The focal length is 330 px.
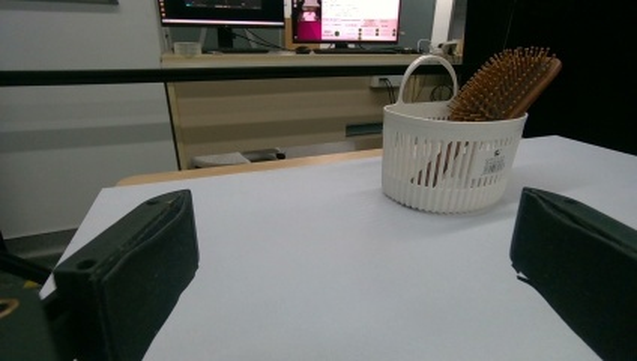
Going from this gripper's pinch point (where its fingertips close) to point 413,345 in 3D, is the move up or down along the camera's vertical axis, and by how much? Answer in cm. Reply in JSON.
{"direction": "down", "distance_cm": 9.2}

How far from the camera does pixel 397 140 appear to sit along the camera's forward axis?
0.34m

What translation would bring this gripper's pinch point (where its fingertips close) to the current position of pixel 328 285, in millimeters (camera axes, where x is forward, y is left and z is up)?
(131, 3, -71)

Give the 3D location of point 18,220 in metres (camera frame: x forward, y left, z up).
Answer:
(1.230, 1.142, -0.151)

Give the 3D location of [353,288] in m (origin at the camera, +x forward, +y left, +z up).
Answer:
(0.243, -0.026, -0.080)

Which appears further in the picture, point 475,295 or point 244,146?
point 244,146

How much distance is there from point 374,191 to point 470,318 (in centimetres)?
20.6

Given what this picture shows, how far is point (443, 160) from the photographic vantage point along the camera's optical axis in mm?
321

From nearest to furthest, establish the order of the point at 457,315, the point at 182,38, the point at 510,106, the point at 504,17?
the point at 457,315 < the point at 510,106 < the point at 504,17 < the point at 182,38

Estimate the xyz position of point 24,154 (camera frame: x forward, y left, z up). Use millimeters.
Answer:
(1161, 1057, 95)

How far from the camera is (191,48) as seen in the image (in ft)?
4.16

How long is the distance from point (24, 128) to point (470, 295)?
58.26 inches

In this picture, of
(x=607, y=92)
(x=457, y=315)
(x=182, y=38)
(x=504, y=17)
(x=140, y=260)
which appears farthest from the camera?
(x=182, y=38)

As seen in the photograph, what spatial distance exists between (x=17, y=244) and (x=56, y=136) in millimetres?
462

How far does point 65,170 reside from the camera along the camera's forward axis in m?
1.23

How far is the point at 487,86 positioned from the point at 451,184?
0.14 metres

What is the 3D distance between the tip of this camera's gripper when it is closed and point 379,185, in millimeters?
314

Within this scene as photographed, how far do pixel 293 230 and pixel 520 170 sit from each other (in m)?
0.36

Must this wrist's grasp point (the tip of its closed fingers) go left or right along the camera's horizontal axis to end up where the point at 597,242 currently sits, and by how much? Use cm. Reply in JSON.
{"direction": "right", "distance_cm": 4.6}

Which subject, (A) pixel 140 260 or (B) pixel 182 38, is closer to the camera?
(A) pixel 140 260

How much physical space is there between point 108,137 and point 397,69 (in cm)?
114.6

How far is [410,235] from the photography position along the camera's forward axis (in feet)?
1.02

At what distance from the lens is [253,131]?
147.9 centimetres

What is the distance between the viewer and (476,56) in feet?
4.36

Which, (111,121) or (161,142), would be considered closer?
(111,121)

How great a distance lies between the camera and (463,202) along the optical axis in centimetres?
33.9

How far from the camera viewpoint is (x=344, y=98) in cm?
157.4
